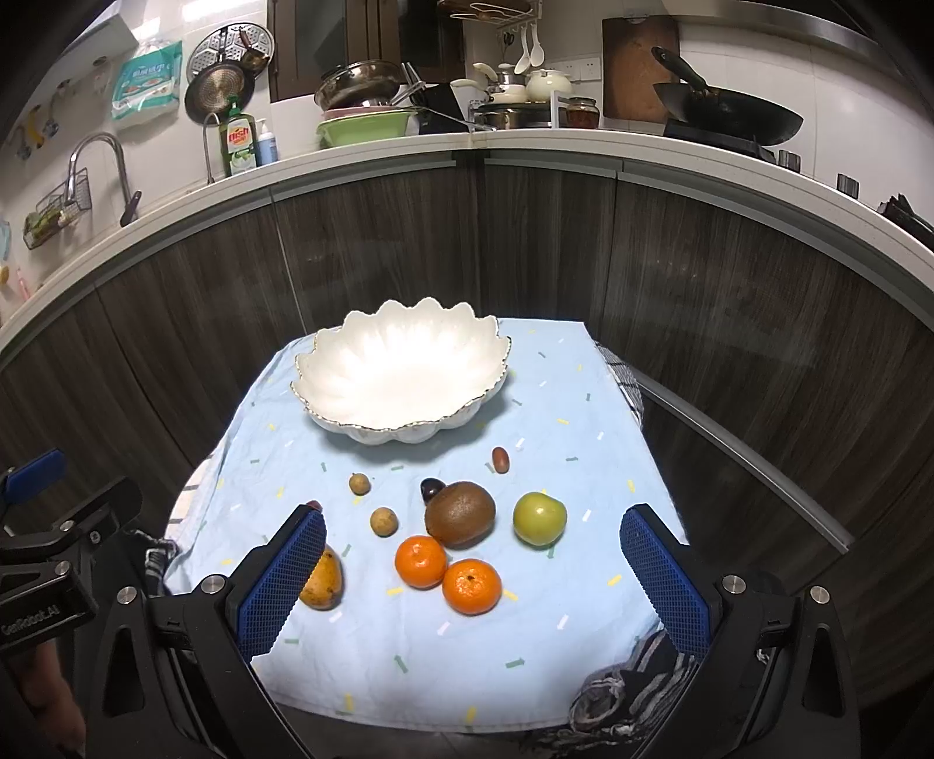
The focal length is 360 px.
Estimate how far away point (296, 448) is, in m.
0.408
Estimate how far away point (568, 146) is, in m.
0.453
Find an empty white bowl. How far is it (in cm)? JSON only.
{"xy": [403, 374], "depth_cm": 50.9}
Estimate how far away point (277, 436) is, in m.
0.425
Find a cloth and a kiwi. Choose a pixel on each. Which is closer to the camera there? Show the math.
Cloth: at (409, 660), depth ≈ 22.6 cm
Kiwi: at (460, 514), depth ≈ 28.9 cm
Compare the depths: 22.6 < 28.9
Closer to the camera: cloth
